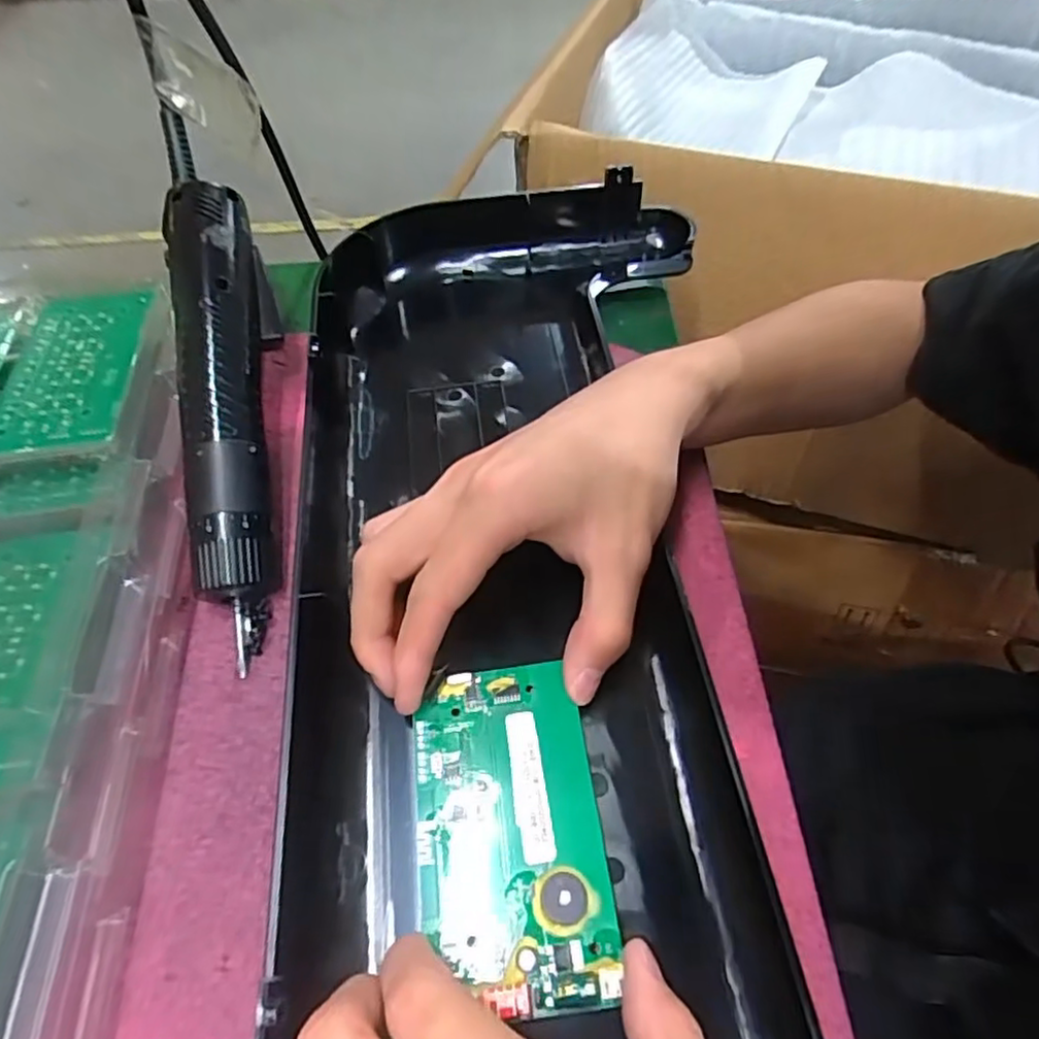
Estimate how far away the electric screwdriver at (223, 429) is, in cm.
29.6
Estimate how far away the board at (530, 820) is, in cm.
22.3
